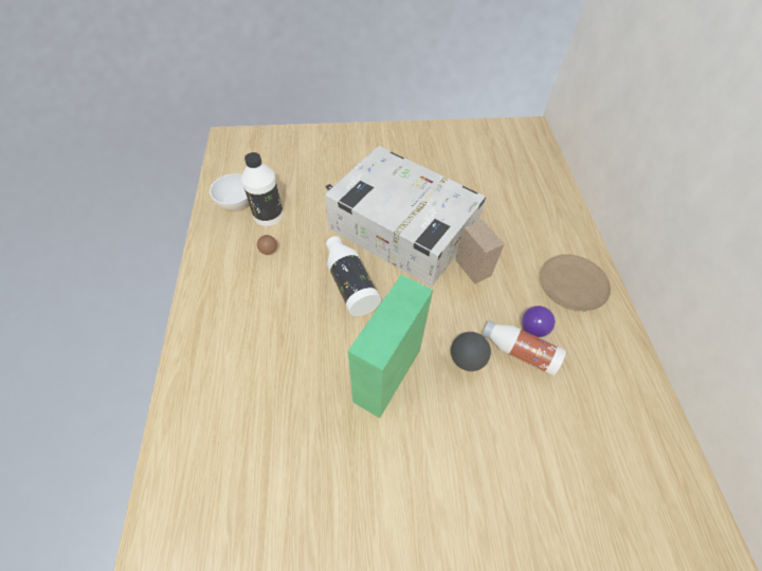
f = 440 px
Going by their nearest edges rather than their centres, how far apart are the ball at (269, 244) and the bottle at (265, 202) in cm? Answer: 4.9
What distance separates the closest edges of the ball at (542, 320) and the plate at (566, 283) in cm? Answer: 4.5
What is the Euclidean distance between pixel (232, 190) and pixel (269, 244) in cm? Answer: 21.0
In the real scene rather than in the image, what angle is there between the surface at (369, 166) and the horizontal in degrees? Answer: 0
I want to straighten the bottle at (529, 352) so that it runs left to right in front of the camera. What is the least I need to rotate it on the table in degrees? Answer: 30
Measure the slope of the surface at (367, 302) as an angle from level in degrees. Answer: 90
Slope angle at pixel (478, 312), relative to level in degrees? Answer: 0
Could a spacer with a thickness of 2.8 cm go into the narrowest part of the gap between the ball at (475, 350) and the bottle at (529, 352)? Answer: No
